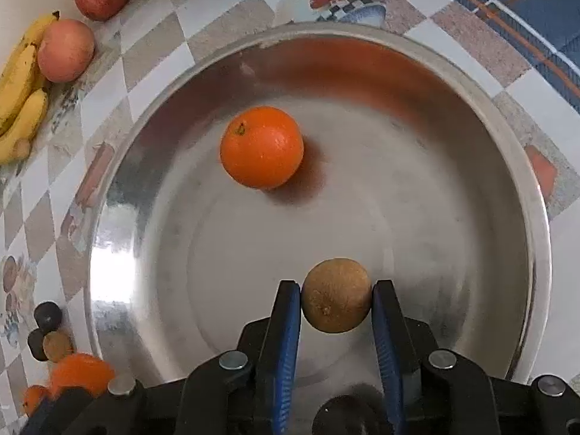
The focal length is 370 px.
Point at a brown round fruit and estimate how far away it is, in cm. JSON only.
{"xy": [334, 295], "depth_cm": 12.0}
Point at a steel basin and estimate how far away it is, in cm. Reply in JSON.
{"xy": [414, 182], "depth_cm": 15.8}
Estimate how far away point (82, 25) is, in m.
0.290
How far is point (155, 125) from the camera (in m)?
0.192
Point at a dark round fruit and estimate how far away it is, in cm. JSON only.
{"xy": [47, 314], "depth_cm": 21.5}
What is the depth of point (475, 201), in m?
0.138
